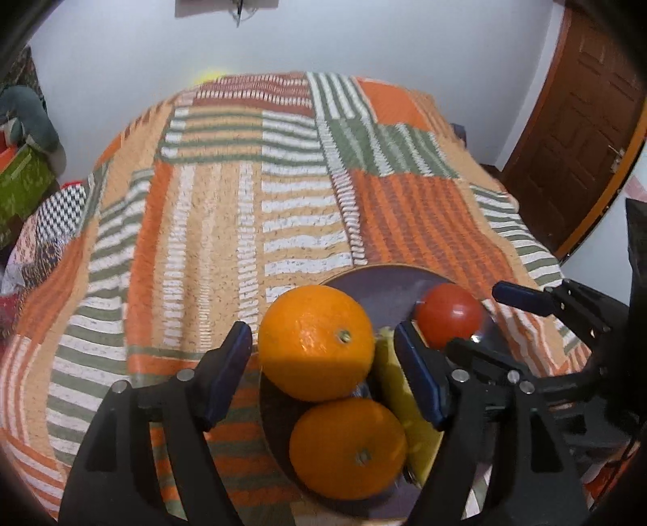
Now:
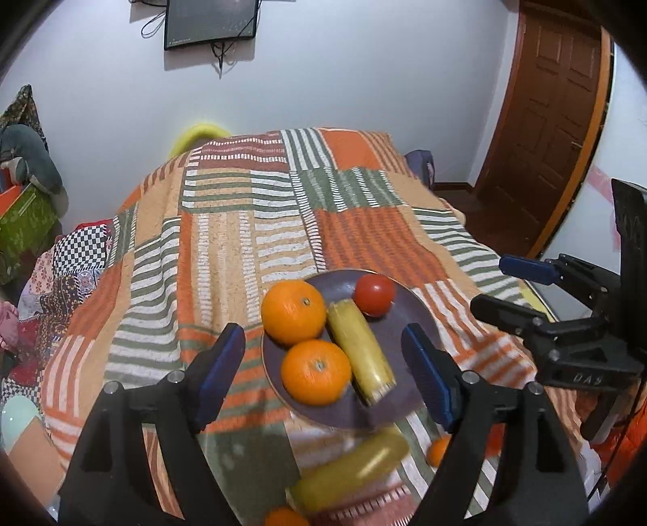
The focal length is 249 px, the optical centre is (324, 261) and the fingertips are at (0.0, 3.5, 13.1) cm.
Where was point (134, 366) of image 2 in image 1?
[79, 392]
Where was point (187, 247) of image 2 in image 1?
[155, 214]
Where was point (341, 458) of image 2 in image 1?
out of view
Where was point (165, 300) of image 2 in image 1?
[120, 294]
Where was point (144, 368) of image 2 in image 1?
[91, 397]
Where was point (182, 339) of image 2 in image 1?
[132, 370]
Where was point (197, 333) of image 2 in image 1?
[155, 360]
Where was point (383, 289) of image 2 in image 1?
[467, 314]
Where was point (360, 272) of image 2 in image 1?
[418, 271]
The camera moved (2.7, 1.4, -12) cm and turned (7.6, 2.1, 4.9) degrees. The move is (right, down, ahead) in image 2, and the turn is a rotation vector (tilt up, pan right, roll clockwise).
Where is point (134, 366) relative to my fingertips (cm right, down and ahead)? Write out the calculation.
Match in image 1: (79, 392)
Lens distortion: too large to triangulate
Depth by eye ≈ 19.5 cm
Right of the camera ≈ -20.8 cm
Down from the camera ≈ 11.5 cm
From the fingertips = (right, down, depth) - fingertips = (-20.8, 11.5, 19.5) - (0.0, 3.5, 13.1) = (-20.8, 8.0, 6.4) cm
Between the fingers? no
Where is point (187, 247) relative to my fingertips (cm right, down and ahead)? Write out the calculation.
Match in image 1: (155, 214)
Lens distortion: too large to triangulate
Depth by eye ≈ 29.8 cm
Right of the camera ≈ -18.5 cm
Down from the camera ≈ -1.9 cm
From the fingertips = (right, down, depth) - fingertips = (-18.5, -1.9, 29.8) - (0.0, 3.5, 13.1) = (-18.5, -5.4, 16.7) cm
Between the fingers? no
